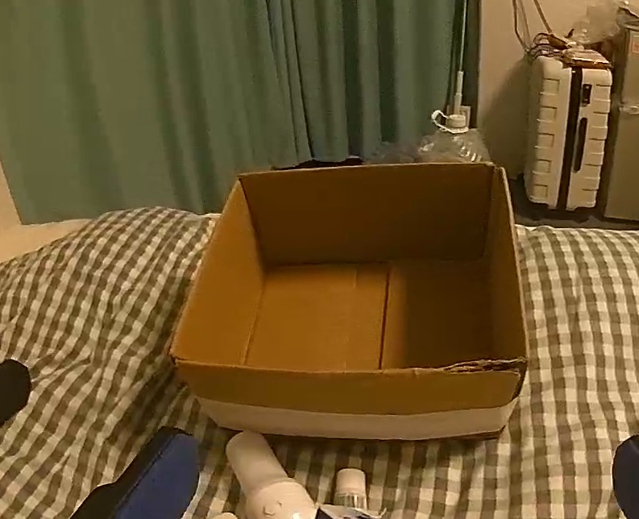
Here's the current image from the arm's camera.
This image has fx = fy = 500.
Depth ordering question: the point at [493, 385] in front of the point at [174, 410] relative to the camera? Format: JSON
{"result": true}
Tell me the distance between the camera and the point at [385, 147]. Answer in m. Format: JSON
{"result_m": 2.17}
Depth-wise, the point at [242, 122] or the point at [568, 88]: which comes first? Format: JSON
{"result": "point at [568, 88]"}
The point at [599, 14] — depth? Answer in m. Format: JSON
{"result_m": 1.59}
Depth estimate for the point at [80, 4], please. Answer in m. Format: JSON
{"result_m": 0.99}
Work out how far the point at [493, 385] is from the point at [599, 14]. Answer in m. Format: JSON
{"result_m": 1.98}
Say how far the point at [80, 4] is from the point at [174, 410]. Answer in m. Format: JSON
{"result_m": 1.06}
